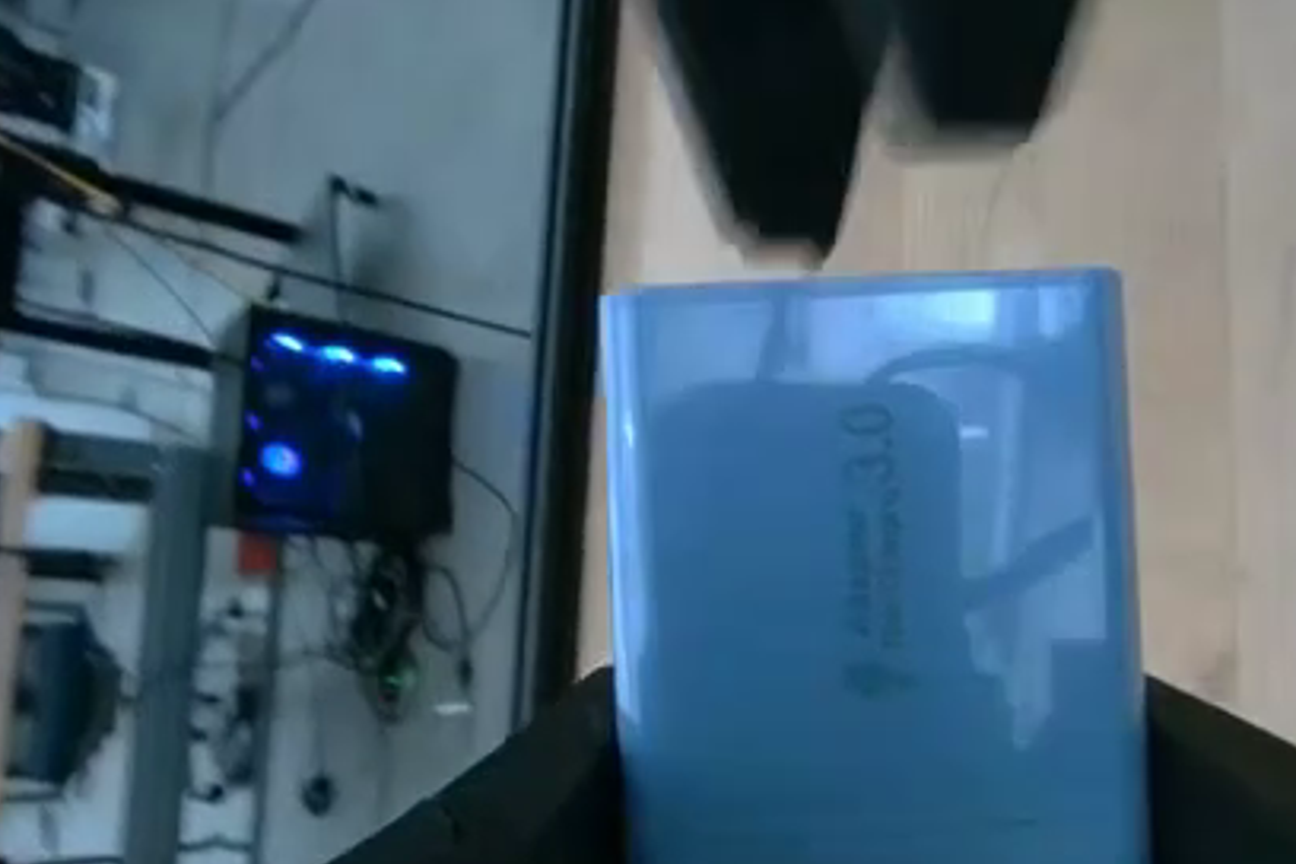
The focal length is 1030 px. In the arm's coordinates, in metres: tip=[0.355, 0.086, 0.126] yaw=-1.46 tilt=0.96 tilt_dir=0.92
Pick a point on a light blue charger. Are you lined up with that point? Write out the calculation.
Light blue charger: pixel (875, 589)
Going straight down, the gripper lands at: (862, 701)
Offset right in the picture ≈ 0.018 m
Offset up in the picture ≈ 0.007 m
Picture right, in the arm's axes = (cos(yaw), sin(yaw)) = (cos(-1.46), sin(-1.46)) = (0.111, -0.994)
Picture up, in the arm's axes = (-sin(yaw), cos(yaw)) = (0.994, 0.111)
Move = offset right × picture right + offset up × picture up = 0.018 × (0.111, -0.994) + 0.007 × (0.994, 0.111) = (0.009, -0.017) m
Goal = tip + move = (0.355, 0.086) + (0.009, -0.017) = (0.364, 0.069) m
Length of the move = √(0.009² + (-0.017)²) = 0.019 m
Lined up (within 0.02 m)? 0.019 < 0.02, so yes
